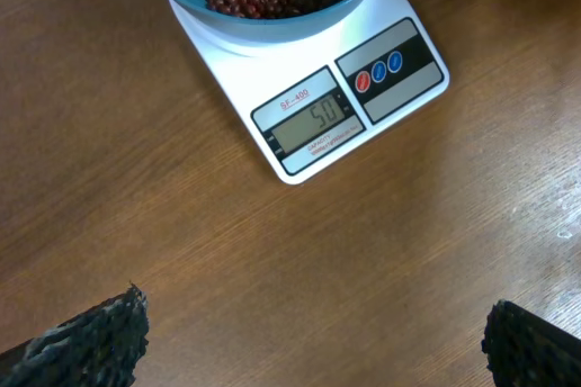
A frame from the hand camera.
On the wrist cam picture, the scale at x=323, y=88 is away from where the fingers aim, vertically, by 0.8 inches up.
The scale at x=323, y=88 lies ahead of the gripper tips, along the gripper axis, by 8.0 inches.
